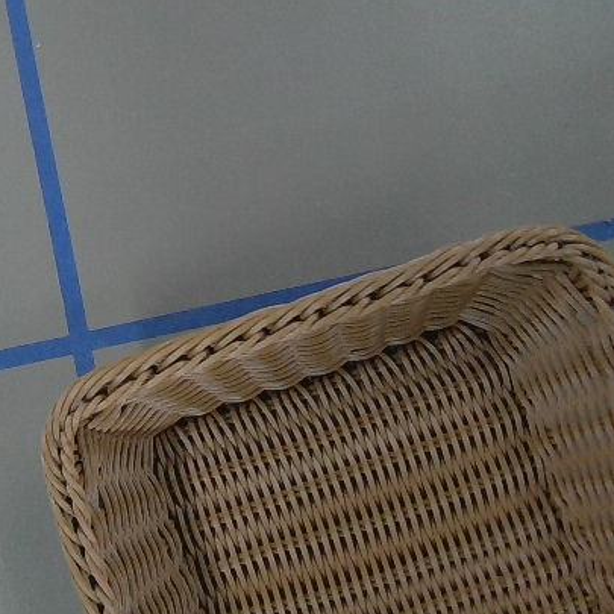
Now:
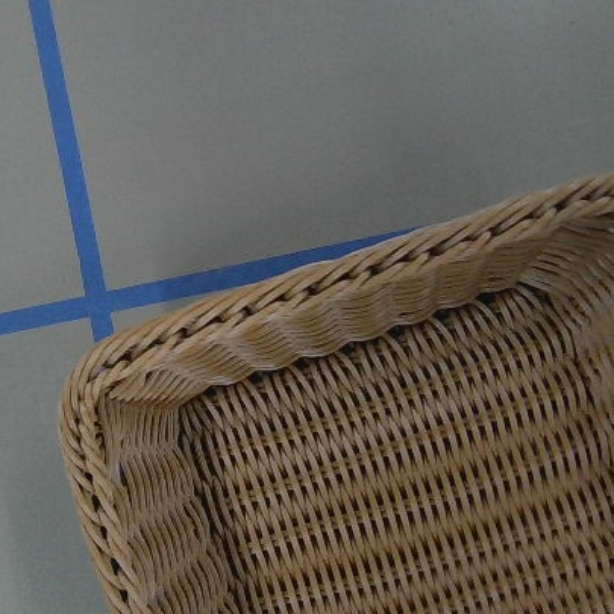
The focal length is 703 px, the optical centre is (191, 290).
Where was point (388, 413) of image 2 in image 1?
[343, 440]
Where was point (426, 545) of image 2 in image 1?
[380, 561]
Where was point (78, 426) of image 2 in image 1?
[59, 455]
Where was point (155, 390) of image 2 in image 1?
[130, 421]
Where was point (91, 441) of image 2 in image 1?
[71, 469]
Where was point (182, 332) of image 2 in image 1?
[153, 369]
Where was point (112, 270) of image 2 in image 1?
[94, 312]
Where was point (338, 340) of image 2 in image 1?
[297, 374]
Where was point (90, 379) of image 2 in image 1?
[70, 412]
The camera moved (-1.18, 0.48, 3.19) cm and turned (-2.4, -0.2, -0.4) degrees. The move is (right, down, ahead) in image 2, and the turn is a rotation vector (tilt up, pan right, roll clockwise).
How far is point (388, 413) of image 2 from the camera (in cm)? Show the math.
Same point in image 1: (343, 440)
Lens distortion: small
Without the rotation = (343, 440) rotated by (2.4, 0.2, 0.4) degrees = (343, 411)
Disparity in x = 343 - 388 = -45 px
Pixels from centre = 343 - 191 = 152 px
Depth = (focal length · move right - pixels from centre · move ahead) / disparity = (703 · (-1.18) - 152 · 3.19) / (-45) = (-829.54 - 484.88) / (-45) = -1314.42 / (-45) = 29.2 cm
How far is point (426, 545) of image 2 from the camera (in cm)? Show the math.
Same point in image 1: (380, 561)
Lens distortion: small
Without the rotation = (380, 561) rotated by (2.4, 0.2, 0.4) degrees = (378, 529)
Disparity in x = 378 - 426 = -48 px
Pixels from centre = 378 - 191 = 187 px
Depth = (focal length · move right - pixels from centre · move ahead) / disparity = (703 · (-1.18) - 187 · 3.19) / (-48) = (-829.54 - 596.53) / (-48) = -1426.07 / (-48) = 29.7 cm
